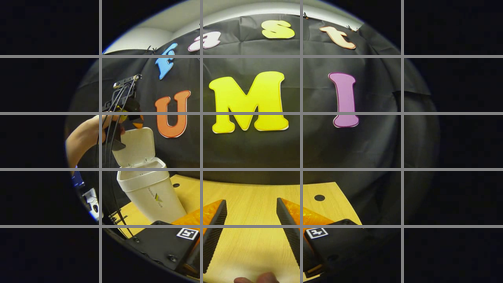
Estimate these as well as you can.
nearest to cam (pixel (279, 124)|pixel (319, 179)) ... Pixel (279, 124)
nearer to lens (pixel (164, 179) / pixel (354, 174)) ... Pixel (164, 179)
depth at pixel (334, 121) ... 0.47 m
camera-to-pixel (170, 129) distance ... 0.62 m
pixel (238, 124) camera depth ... 0.56 m
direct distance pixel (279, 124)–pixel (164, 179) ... 0.51 m
